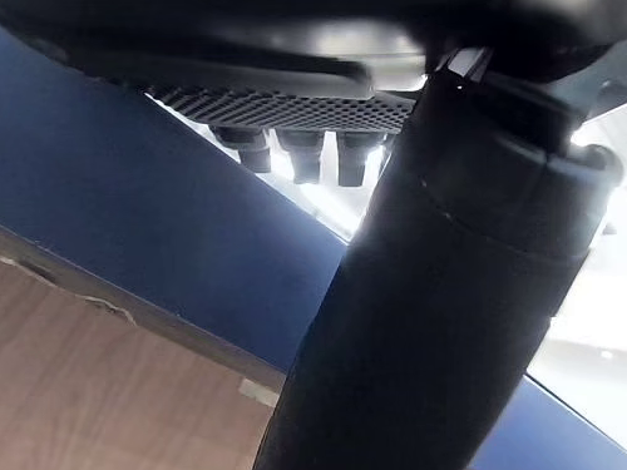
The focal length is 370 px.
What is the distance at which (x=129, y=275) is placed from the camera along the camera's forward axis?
9.8 centimetres

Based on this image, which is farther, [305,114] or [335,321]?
[305,114]

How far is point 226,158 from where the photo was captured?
0.106m

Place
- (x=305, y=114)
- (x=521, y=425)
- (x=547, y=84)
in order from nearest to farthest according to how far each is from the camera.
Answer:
(x=547, y=84) < (x=305, y=114) < (x=521, y=425)

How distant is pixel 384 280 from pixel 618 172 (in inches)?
1.39

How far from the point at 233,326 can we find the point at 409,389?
0.059 metres

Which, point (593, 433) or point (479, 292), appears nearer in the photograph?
point (479, 292)

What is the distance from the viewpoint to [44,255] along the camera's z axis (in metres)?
0.097

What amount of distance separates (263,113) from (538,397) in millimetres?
152

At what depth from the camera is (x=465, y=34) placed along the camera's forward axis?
0.149 ft

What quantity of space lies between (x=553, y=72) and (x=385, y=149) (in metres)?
0.077

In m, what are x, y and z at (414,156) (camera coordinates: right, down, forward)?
(0.014, -0.011, 0.052)

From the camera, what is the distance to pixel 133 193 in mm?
95

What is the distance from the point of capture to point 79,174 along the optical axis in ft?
0.300

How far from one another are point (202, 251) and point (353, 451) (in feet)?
0.200

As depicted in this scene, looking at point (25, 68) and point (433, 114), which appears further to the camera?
point (25, 68)

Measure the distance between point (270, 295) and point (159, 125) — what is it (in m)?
0.052

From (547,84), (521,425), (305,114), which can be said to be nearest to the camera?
(547,84)

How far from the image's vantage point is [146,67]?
5.7 centimetres

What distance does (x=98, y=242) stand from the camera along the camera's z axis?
0.311 feet

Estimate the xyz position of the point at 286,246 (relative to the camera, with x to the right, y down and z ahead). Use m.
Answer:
(-0.008, 0.003, 0.111)

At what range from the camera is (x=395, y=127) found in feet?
0.298

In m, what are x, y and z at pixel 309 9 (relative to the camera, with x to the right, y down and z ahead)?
(0.000, -0.027, 0.045)
